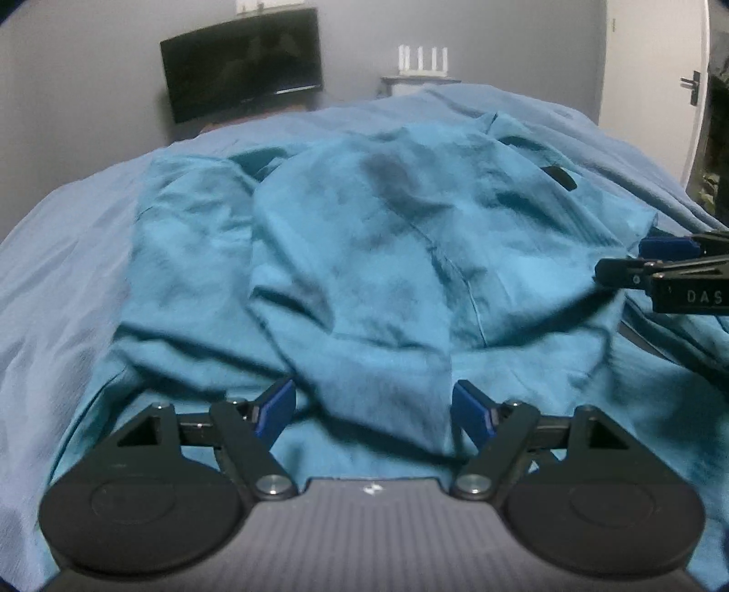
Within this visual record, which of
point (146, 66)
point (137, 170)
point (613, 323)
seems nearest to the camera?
point (613, 323)

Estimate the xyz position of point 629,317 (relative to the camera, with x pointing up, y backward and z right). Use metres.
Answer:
(-0.011, -0.244, 0.233)

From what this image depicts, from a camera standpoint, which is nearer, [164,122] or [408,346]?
[408,346]

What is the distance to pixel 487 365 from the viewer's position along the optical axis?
0.195 metres

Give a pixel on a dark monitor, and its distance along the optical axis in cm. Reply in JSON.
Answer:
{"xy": [243, 62], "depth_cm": 128.0}

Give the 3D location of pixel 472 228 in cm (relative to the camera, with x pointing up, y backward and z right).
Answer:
(6.2, -26.2, 8.0)

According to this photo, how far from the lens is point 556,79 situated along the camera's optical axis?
1.844m

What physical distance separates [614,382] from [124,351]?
32.0 centimetres

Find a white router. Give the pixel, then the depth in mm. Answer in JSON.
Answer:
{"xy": [423, 74], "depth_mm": 1675}

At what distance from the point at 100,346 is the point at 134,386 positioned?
8.6 cm

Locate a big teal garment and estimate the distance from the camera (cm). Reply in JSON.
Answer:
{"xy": [387, 254], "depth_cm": 26.6}

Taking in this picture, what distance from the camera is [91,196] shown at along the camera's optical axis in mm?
491

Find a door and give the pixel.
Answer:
(651,59)

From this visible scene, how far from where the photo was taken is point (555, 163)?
355 mm

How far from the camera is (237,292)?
23.7 cm

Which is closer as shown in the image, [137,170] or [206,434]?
[206,434]

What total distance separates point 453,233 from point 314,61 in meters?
1.691

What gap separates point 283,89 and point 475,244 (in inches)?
66.68

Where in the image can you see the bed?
(68,254)

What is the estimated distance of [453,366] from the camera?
0.200m

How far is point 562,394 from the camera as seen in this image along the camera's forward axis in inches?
6.72

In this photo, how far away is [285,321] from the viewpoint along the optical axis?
22.0 cm
